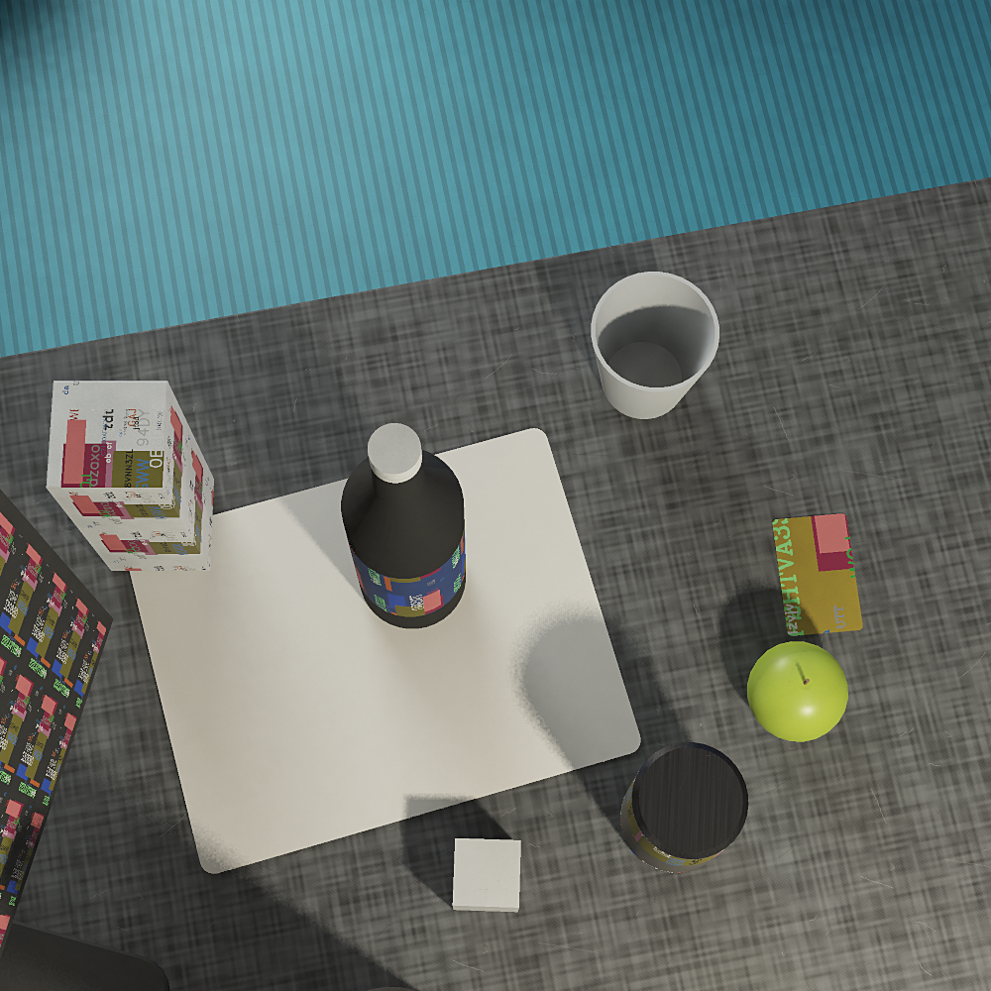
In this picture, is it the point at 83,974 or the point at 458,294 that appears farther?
the point at 458,294

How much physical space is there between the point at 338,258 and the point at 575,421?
76.5 cm

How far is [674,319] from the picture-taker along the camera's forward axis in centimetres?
133.9

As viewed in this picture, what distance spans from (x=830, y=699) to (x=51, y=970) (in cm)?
55.1

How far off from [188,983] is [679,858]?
1.130 ft

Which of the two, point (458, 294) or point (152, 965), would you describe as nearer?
point (152, 965)

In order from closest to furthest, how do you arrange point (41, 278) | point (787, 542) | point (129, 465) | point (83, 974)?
1. point (129, 465)
2. point (83, 974)
3. point (787, 542)
4. point (41, 278)

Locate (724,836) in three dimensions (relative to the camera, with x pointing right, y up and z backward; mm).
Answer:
(144, -215, -1175)

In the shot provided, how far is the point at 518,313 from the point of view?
1.390m

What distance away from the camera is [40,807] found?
1.111 meters

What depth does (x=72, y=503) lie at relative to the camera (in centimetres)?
116.4

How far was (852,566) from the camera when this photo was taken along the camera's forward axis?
133.7 centimetres

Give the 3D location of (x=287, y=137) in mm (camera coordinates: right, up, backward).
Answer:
(-234, 404, -2106)

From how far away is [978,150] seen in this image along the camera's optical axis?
210.9cm

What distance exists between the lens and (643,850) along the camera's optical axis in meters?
1.228

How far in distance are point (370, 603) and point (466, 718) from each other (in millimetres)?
105

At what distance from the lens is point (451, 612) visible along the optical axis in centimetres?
132.4
